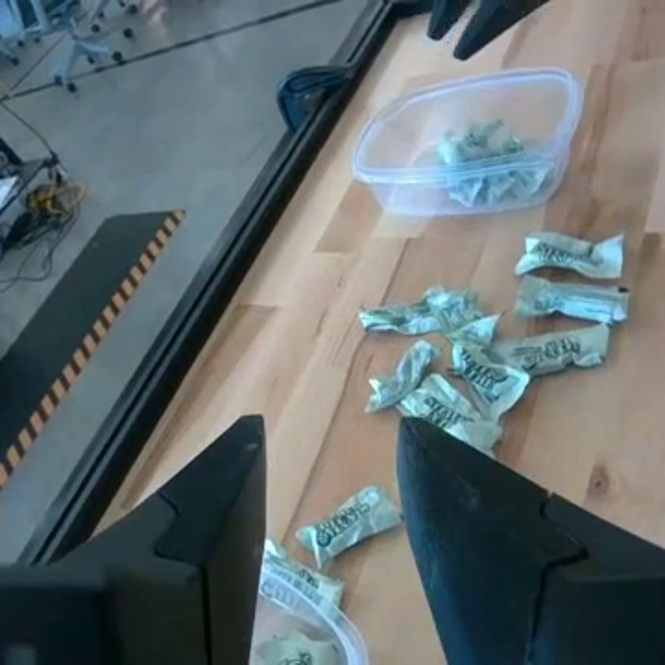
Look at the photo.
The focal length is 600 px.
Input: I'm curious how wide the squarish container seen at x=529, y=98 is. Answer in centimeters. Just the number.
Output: 14.6
